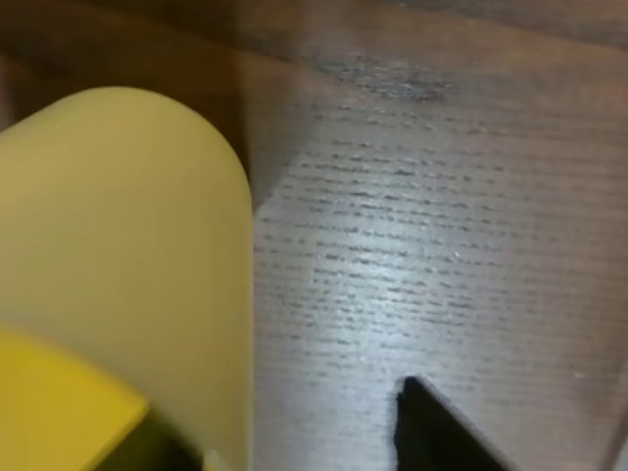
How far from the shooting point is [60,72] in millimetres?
124

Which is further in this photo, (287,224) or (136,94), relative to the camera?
(287,224)

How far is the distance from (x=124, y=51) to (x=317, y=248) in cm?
6.8

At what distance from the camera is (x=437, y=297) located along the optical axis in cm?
15.9

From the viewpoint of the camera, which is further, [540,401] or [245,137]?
[540,401]

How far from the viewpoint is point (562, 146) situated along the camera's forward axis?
0.133m

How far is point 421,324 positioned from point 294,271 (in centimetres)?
4.0

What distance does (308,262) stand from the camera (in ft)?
0.504

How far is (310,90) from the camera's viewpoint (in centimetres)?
12.6

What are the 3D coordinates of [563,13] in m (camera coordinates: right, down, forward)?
(0.050, -0.045, 0.115)

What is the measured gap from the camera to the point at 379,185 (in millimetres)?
139

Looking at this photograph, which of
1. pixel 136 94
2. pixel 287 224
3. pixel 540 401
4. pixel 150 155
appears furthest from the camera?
pixel 540 401

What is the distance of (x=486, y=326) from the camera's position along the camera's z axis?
0.165m

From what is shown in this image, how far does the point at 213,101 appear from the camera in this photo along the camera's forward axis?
128mm

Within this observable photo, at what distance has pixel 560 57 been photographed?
12.1cm

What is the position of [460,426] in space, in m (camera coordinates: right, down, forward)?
(0.019, 0.025, 0.076)

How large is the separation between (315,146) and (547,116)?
5.2 centimetres

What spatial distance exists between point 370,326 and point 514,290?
4.0 cm

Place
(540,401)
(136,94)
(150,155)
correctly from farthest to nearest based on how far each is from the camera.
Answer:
(540,401) > (136,94) > (150,155)

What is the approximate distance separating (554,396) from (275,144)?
119 millimetres

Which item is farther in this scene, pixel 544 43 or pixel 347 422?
pixel 347 422

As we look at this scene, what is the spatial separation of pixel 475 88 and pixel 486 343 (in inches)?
3.08

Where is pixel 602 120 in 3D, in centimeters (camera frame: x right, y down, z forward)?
(6.4, -2.6, 12.9)
